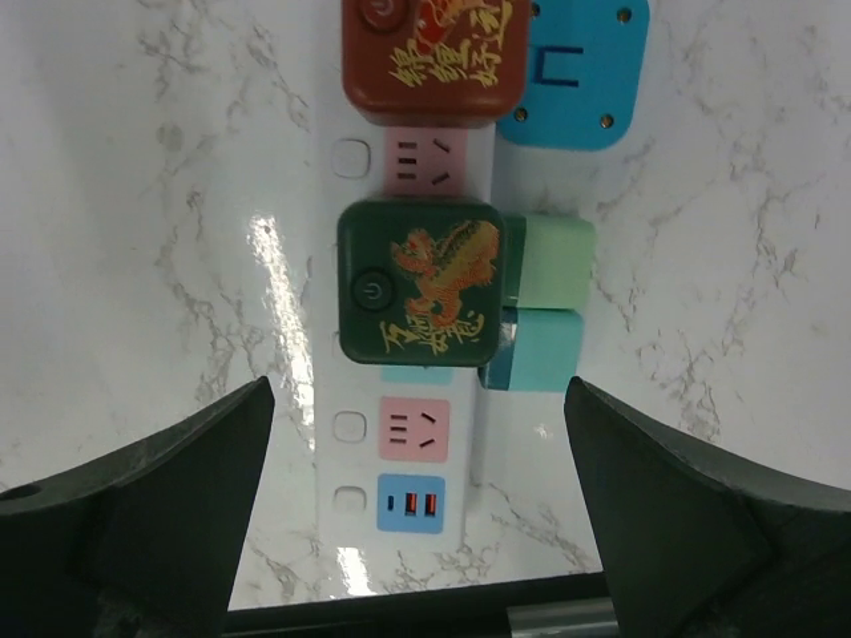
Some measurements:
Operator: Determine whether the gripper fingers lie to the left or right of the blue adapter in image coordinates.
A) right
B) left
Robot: B
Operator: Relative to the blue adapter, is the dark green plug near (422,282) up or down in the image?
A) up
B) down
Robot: B
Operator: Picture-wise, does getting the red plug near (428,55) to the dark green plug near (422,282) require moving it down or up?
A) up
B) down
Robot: B
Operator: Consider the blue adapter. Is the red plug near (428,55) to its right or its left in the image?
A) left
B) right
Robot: A
